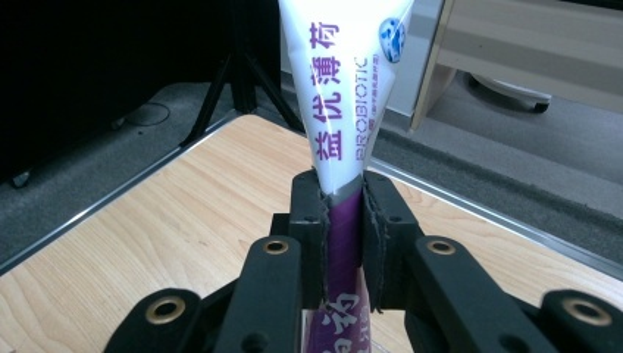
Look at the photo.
<question>Who is nearer to the camera, the sachet at (346, 96) or pixel (556, 36)? Return JSON.</question>
<answer>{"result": "sachet at (346, 96)"}</answer>
<question>Tell me which of pixel (520, 83) and pixel (153, 236) sits nearer to the lens. Return JSON.</question>
<answer>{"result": "pixel (153, 236)"}</answer>
<question>Estimate the camera's range to pixel (509, 34). [m] Return JSON.</question>
<answer>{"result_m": 1.043}</answer>
<question>Any idea how far the sachet at (346, 96) is from pixel (153, 236)? [m] Return JSON.</question>
<answer>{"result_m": 0.329}</answer>
<question>How do pixel (91, 178) and pixel (504, 16) compare, which is closer to the camera? Return JSON.</question>
<answer>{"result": "pixel (504, 16)"}</answer>
<question>What depth would a depth sensor at the camera report for pixel (551, 138)? [m] Return JSON.</question>
<answer>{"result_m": 1.396}</answer>
